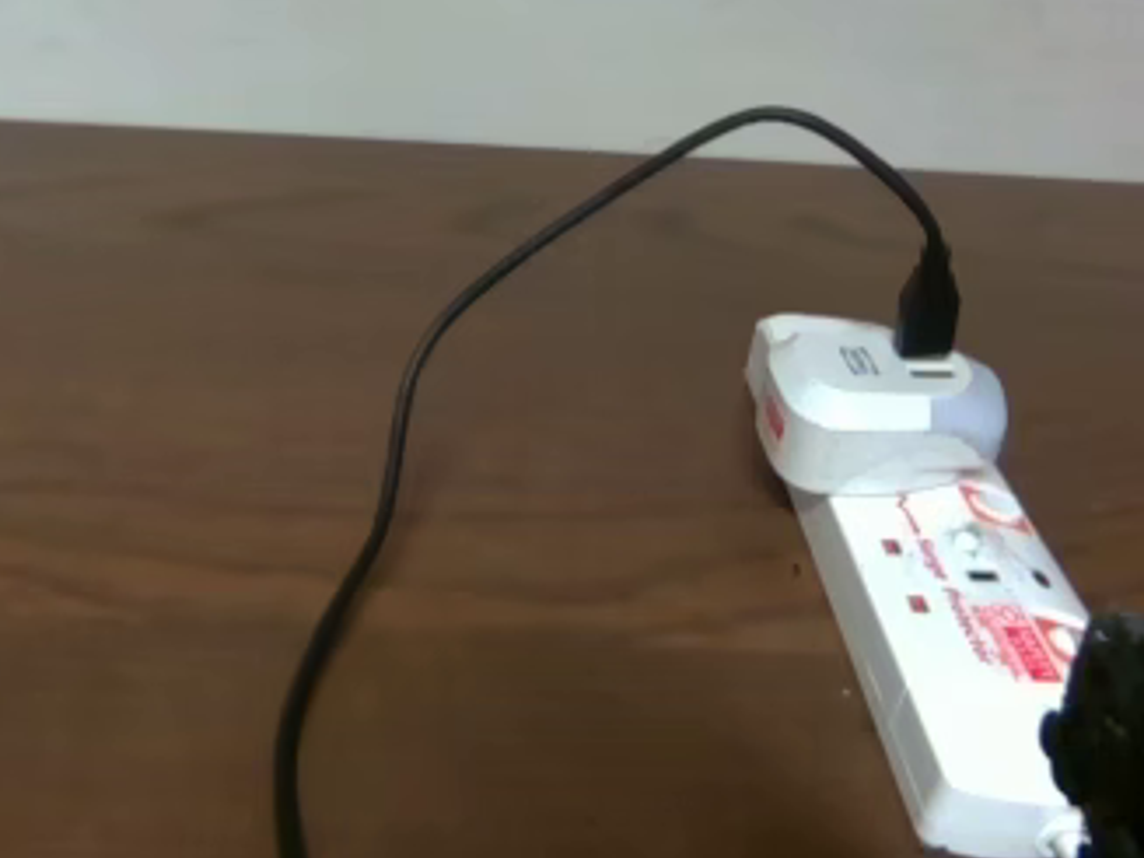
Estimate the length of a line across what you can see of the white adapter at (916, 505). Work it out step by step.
True size ≈ 15.7 cm
Opposite edges: (842, 319), (1056, 852)
Size in pixels = √((1056 - 842)² + (852 - 319)²) = 574 px
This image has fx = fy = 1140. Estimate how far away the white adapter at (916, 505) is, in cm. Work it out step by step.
Distance from the camera = focal length × true size / size in pixels = 1140 × 15.7 / 574 = 31.2 cm
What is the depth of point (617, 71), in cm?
60.0
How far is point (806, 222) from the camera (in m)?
0.56
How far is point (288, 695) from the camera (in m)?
0.30
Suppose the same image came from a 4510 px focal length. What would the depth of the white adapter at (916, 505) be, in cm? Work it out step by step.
Distance from the camera = focal length × true size / size in pixels = 4510 × 15.7 / 574 = 123.4 cm
